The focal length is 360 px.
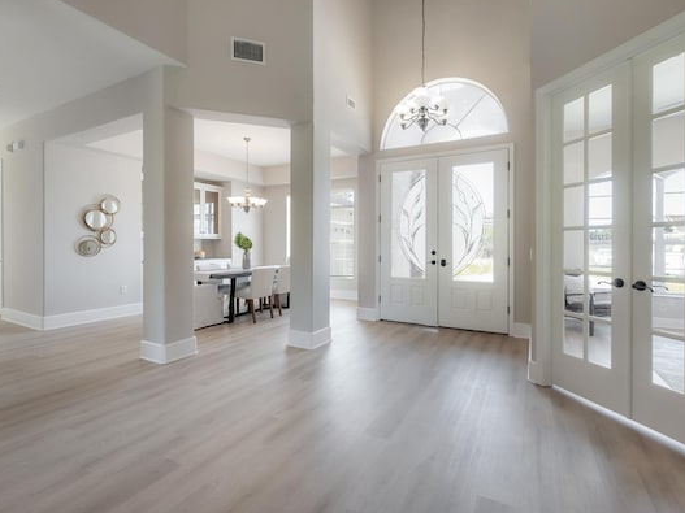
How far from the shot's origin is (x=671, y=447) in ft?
6.30

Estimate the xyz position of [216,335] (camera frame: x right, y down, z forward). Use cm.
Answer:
(-158, 101, 468)

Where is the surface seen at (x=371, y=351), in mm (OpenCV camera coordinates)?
(330, 1034, 3891)

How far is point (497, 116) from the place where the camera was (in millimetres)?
4532

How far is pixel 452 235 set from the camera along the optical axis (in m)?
4.78

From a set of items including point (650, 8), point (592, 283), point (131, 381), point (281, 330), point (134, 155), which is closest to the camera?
point (650, 8)

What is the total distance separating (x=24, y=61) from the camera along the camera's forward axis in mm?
3587

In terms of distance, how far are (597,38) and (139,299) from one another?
6.93 meters

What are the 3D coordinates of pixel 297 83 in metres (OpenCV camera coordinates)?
(-0.49, -1.91, 3.95)

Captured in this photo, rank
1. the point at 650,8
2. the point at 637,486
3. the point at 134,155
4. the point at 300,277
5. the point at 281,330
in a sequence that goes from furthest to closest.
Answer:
the point at 134,155 > the point at 281,330 > the point at 300,277 > the point at 650,8 > the point at 637,486

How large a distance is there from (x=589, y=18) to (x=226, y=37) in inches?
129

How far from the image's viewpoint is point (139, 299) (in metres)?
6.35

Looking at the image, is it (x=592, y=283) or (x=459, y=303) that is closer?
(x=592, y=283)

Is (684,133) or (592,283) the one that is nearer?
(684,133)

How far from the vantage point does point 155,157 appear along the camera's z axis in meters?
3.62

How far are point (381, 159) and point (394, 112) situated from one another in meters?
0.70

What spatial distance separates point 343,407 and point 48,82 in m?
4.53

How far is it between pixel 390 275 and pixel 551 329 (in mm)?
2747

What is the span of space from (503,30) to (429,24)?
1.06 m

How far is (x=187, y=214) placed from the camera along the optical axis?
3.81m

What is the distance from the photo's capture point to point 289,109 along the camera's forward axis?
155 inches

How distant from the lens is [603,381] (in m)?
2.36

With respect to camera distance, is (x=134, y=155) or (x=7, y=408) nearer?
(x=7, y=408)
